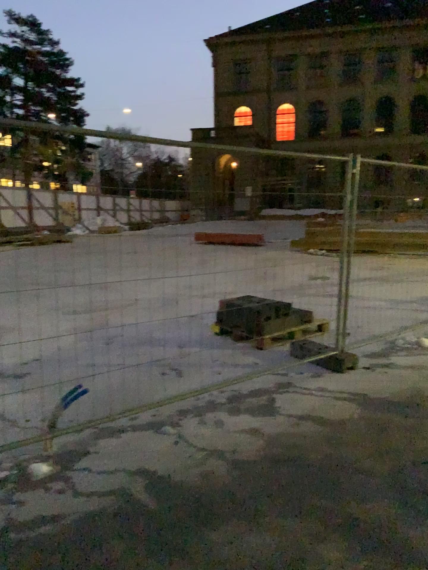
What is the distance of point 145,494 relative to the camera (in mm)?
2514

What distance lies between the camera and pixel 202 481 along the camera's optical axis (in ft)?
8.67

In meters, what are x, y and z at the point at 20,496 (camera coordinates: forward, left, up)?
(2.45, 1.00, -1.13)

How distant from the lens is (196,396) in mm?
3785

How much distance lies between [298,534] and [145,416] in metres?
1.49

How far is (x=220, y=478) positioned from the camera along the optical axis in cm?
267

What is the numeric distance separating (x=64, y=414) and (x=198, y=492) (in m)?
1.33

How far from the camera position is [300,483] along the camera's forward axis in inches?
104

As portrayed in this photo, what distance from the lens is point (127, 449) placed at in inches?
116

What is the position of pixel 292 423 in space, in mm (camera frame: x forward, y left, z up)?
(3369, -564, -1032)

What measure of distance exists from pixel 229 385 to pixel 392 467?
5.07 ft

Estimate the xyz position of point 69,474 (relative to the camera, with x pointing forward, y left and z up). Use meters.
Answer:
(2.67, 0.81, -1.11)

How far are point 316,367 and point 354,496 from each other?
199 centimetres

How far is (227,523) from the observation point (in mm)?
2303

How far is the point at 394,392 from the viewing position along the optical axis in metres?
3.94

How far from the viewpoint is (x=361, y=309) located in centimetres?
492
